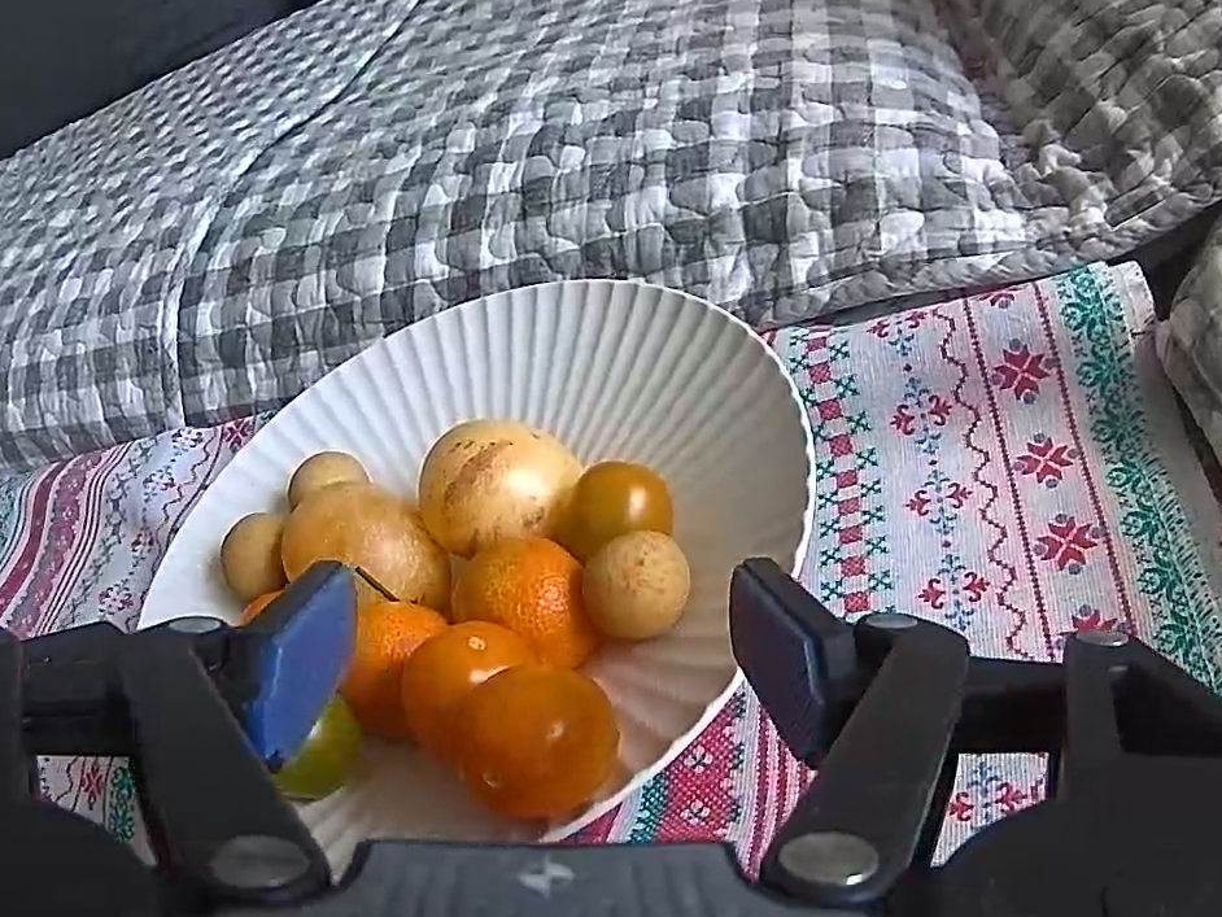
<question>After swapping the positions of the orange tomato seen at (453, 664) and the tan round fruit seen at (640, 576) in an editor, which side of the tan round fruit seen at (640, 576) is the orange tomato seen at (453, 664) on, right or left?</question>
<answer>right</answer>
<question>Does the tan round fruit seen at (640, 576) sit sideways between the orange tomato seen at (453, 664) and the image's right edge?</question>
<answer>yes</answer>
